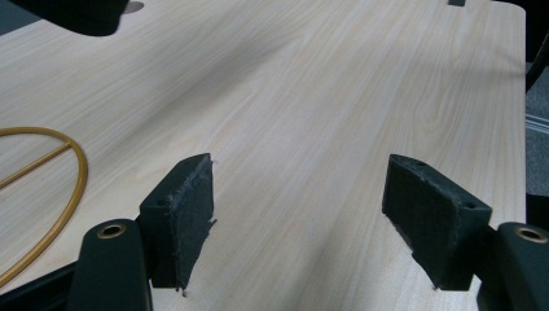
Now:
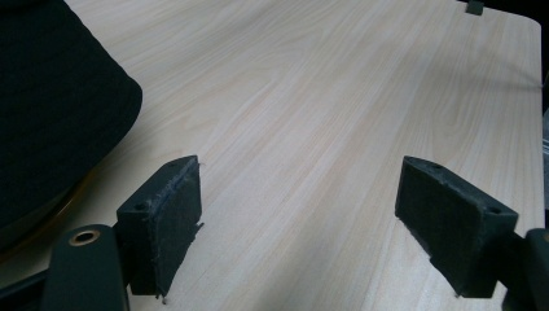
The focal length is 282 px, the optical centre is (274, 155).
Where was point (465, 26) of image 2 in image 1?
[448, 18]
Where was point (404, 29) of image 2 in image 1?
[385, 27]
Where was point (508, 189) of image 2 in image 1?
[489, 183]
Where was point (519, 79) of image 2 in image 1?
[502, 68]
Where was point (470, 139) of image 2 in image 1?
[451, 134]
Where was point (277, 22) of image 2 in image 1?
[259, 32]
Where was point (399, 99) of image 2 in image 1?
[379, 99]
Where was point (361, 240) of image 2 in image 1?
[340, 245]
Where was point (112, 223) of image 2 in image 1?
hidden
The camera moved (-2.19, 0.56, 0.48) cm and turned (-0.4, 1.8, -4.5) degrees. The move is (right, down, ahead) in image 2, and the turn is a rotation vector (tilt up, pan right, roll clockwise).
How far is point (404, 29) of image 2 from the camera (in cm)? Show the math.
Match in image 1: (385, 27)
Lens distortion: small
With the camera's turn undone = (385, 27) rotated by (0.4, -1.8, 4.5) degrees = (385, 35)
Parallax in x = 385 - 404 = -19 px
Pixels from centre = 385 - 274 = 111 px
Depth = (focal length * move right - pixels from centre * move ahead) / parallax = (282 * (-2.19) - 111 * 0.48) / (-19) = (-617.58 - 53.28) / (-19) = -670.86 / (-19) = 35.3 cm
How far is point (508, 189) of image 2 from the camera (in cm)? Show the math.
Match in image 1: (489, 183)
Lens distortion: small
With the camera's turn undone = (489, 183) rotated by (0.4, -1.8, 4.5) degrees = (472, 196)
Parallax in x = 472 - 508 = -36 px
Pixels from centre = 472 - 274 = 198 px
Depth = (focal length * move right - pixels from centre * move ahead) / parallax = (282 * (-2.19) - 198 * 0.48) / (-36) = (-617.58 - 95.04) / (-36) = -712.62 / (-36) = 19.8 cm
